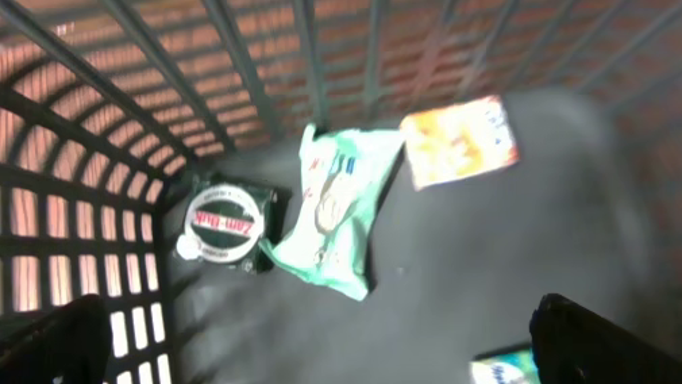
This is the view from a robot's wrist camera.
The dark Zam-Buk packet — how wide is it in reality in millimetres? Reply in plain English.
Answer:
Best guess: 63 mm.
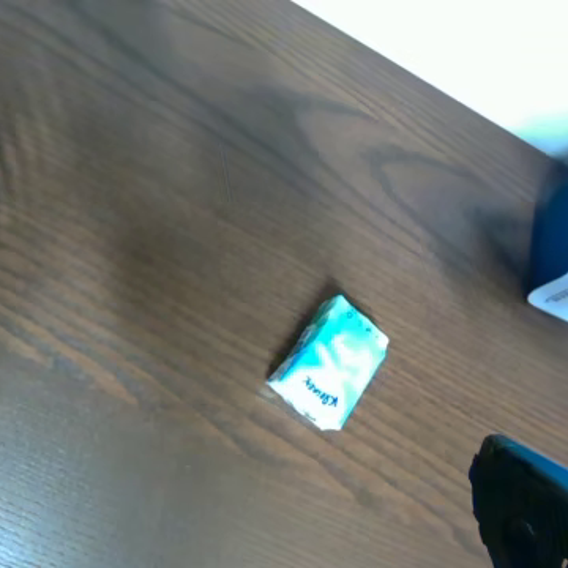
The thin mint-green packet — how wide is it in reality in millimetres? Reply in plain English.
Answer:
Best guess: 51 mm.
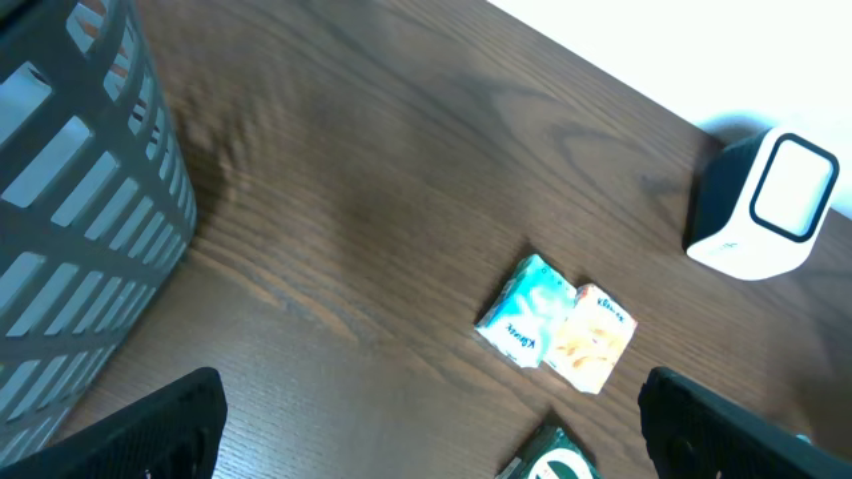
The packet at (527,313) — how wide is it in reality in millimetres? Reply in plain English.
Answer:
Best guess: 50 mm.
